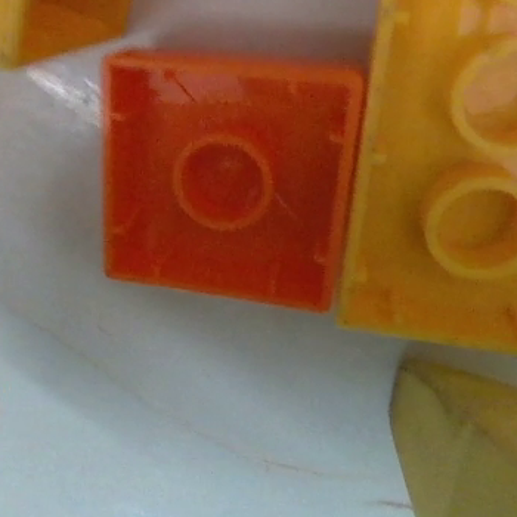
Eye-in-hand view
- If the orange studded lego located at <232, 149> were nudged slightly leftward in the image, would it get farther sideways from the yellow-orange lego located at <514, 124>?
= yes
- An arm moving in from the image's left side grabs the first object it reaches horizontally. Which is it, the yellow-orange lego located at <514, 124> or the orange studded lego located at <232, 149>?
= the orange studded lego
